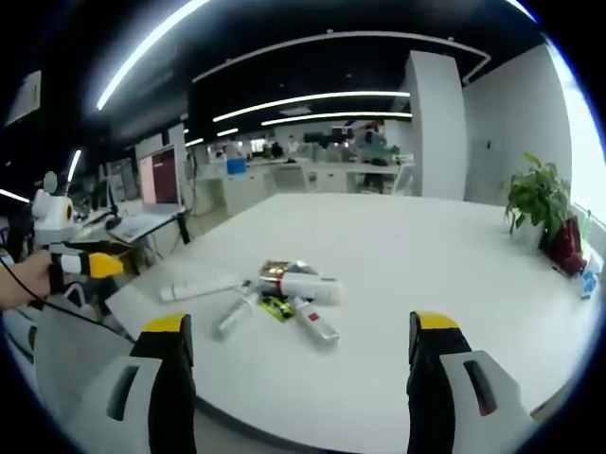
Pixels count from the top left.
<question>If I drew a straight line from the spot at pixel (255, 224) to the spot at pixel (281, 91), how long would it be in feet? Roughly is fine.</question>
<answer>14 ft</answer>
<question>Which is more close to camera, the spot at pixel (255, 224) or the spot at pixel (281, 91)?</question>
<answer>the spot at pixel (255, 224)</answer>
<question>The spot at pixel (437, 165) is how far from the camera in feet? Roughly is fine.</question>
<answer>7 ft</answer>
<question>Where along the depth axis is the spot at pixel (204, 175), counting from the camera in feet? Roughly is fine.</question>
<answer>11 ft</answer>
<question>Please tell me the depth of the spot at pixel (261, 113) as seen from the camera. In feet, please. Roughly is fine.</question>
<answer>15 ft</answer>
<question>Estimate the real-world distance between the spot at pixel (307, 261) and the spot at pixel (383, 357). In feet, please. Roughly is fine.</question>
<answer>1 ft</answer>
